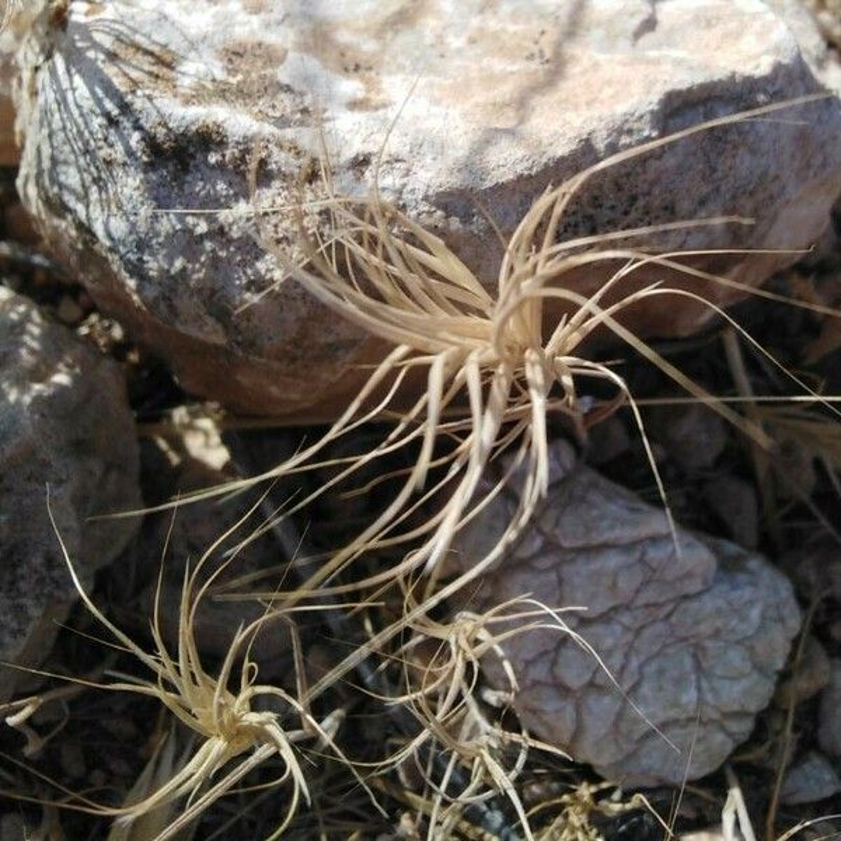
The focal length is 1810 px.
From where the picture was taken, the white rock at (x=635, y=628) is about 39.7 centimetres away.
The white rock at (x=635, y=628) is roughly 5.8 centimetres across.
